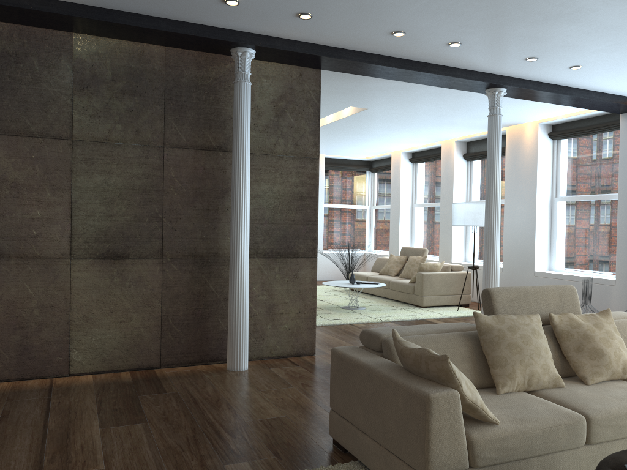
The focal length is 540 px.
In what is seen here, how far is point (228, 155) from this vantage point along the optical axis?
16.8 feet

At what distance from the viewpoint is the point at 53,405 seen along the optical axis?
389 centimetres

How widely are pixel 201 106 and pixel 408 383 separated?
3.42 meters

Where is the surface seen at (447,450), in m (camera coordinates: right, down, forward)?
(0.60, 0.97, 2.44)

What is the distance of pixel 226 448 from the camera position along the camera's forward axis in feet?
10.5

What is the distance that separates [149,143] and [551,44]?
3.72 meters

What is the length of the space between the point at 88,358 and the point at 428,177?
28.4ft

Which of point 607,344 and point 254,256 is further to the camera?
point 254,256

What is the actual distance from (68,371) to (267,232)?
7.00ft

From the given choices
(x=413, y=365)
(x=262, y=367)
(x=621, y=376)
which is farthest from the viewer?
(x=262, y=367)

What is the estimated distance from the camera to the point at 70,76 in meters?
4.56

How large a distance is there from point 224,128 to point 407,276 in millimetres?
5666

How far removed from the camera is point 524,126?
28.8 ft

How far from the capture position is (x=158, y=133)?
15.9 feet

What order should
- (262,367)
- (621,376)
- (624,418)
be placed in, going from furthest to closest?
(262,367) → (621,376) → (624,418)

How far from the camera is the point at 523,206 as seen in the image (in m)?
8.78

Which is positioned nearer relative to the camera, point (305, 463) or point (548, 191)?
point (305, 463)

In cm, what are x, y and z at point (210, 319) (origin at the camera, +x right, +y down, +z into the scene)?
(-96, 79, 509)

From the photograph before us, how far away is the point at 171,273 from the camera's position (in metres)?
4.93

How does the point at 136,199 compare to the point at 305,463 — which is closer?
the point at 305,463

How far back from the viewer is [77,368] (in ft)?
15.2

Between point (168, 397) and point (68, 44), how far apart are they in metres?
3.01

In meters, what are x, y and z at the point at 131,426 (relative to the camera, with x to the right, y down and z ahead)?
(-1.18, 1.24, 3.52)
